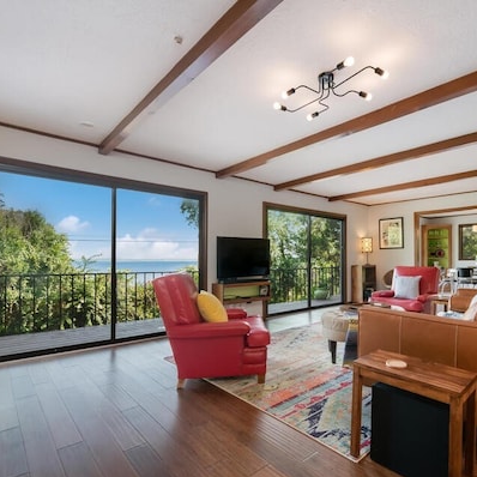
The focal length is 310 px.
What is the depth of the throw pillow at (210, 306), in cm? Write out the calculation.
Edges: (200, 290), (222, 322)
Actual span ≈ 35.0 cm
Span in pixels = sqrt((222 - 200)^2 + (322 - 290)^2) = 39 px
Distance from the camera = focal length * actual span / span in pixels = 310 * 35.0 / 39 = 278.2 cm
